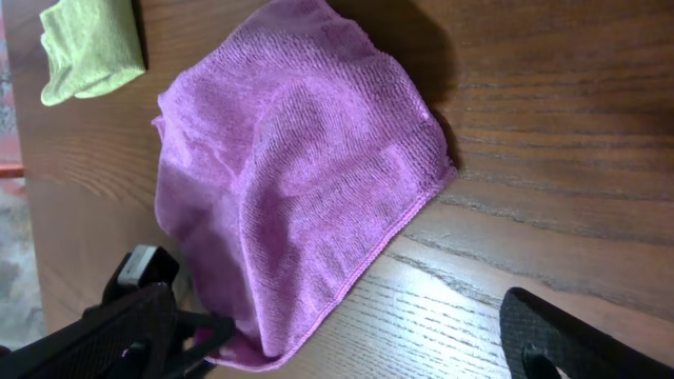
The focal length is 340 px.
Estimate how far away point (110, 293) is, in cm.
29.4
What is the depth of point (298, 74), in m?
0.163
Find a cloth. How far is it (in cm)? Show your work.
Position in the image: (305, 164)
Edge pixels: (170, 85), (364, 268)
Apparent size = sqrt((364 - 170)^2 + (268 - 85)^2) = 267 px
Actual size: about 15.4 cm
Depth = focal length * actual size / apparent size = 340 * 15.4 / 267 = 19.6 cm
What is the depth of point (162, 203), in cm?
30.6
